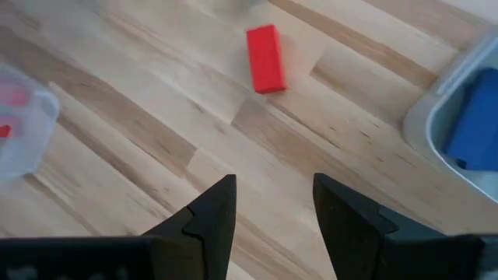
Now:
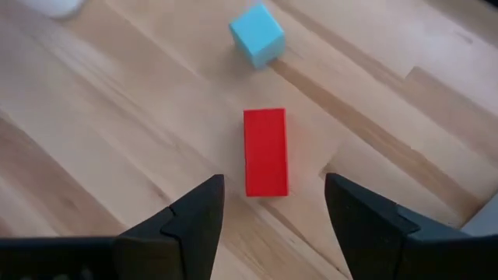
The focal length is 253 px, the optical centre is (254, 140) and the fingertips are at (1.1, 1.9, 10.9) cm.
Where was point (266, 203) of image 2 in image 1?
[272, 100]
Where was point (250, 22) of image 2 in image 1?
out of view
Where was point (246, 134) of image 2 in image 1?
[249, 49]
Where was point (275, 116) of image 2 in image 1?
[268, 31]
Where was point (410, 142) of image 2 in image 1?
[377, 37]
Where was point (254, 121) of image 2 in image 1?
[254, 38]
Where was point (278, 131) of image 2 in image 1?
[272, 41]
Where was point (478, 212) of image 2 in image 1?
[435, 82]
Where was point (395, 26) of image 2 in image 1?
out of view
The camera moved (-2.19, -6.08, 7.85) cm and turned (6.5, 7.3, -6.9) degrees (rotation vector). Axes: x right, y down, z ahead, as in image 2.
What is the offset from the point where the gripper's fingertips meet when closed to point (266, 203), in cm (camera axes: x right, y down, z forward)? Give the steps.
Same point in image 1: (272, 100)
Lens distortion: small
With the camera's turn undone = (272, 100) rotated by (-6.5, -7.3, 6.9) degrees = (243, 130)
Parallax in y = 130 - 203 = -73 px
Pixels from centre = 130 - 140 = -10 px
Depth = (focal length * move down - pixels from centre * move ahead) / parallax = (253 * (-6.08) - (-10) * 7.85) / (-73) = (-1538.24 - (-78.5)) / (-73) = -1459.74 / (-73) = 20.0 cm
Right of the camera = (x - centre x) * depth / focal length = (266 - 254) * 20.0 / 253 = 0.9 cm
Down from the camera = (y - centre y) * depth / focal length = (203 - 140) * 20.0 / 253 = 5.0 cm
Offset = (right, down, depth) - fingertips = (0.9, 5.0, 20.0) - (1.1, 1.9, 10.9) = (-0.2, 3.1, 9.1) cm
If I closed now, would that point be between the fingertips? no
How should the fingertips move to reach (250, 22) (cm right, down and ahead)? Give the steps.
Same point in image 1: out of view, so can't triangulate
Depth ~ 18.0 cm
Right of the camera = (x - centre x) * depth / focal length = (250 - 254) * 18.0 / 253 = -0.3 cm
Down from the camera = (y - centre y) * depth / focal length = (22 - 140) * 18.0 / 253 = -8.4 cm
Offset = (right, down, depth) - fingertips = (-0.3, -8.4, 18.0) - (1.1, 1.9, 10.9) = (-1.4, -10.3, 7.1) cm
If I closed now, would that point be between the fingertips? no
